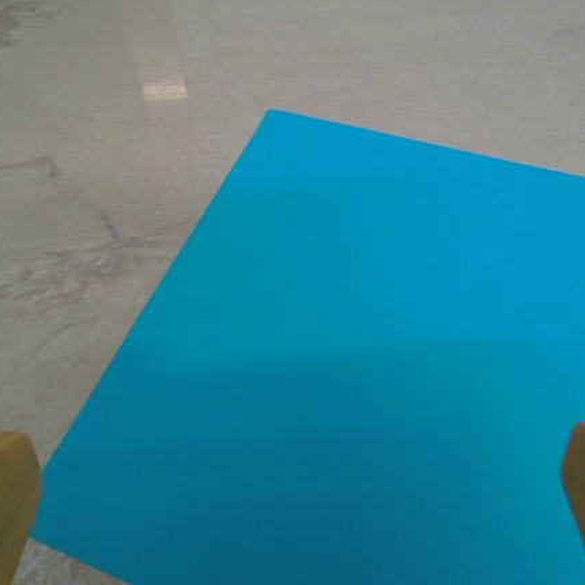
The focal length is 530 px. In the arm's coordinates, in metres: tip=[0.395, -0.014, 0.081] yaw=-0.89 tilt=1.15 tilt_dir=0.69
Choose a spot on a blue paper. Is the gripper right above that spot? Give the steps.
Blue paper: at (346, 391)
Where the gripper would land: (300, 534)
Gap right in the picture ≈ 0.014 m
Gap up in the picture ≈ 0.041 m
Picture right, in the arm's axes = (cos(yaw), sin(yaw)) = (cos(-0.89), sin(-0.89)) = (0.629, -0.777)
Picture up, in the arm's axes = (-sin(yaw), cos(yaw)) = (0.777, 0.629)
Move = gap right × picture right + gap up × picture up = 0.014 × (0.629, -0.777) + 0.041 × (0.777, 0.629) = (0.041, 0.015) m
Target = tip + move = (0.395, -0.014) + (0.041, 0.015) = (0.436, 0.001) m
Distance to move = √(0.041² + 0.015²) = 0.044 m
Lined up (within 0.02 m)? 0.044 ≥ 0.02, so no
